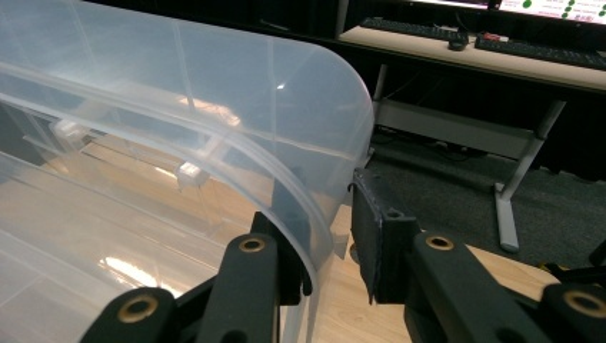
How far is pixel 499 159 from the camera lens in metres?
2.005

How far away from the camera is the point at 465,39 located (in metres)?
1.107

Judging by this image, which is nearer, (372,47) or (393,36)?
(372,47)

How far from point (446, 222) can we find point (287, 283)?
1.578 metres

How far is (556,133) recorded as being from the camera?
1789mm

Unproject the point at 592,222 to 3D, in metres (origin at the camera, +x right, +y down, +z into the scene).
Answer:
(1.466, 0.257, 1.560)

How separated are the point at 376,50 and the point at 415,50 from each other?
5.10 inches

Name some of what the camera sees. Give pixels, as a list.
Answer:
- curved lid wall [300, 193]

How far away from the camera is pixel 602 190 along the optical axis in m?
1.807

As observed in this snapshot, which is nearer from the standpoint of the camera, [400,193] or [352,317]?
[352,317]

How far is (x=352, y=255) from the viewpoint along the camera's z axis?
41.7 centimetres

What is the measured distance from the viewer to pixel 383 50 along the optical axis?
1.000 meters

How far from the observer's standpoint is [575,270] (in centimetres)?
107.9

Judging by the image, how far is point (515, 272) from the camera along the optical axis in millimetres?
419

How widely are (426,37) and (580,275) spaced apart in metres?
0.992

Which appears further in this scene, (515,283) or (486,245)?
(486,245)

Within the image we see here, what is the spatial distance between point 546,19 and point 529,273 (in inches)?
44.81

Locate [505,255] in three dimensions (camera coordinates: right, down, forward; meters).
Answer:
(0.874, 0.361, 1.329)
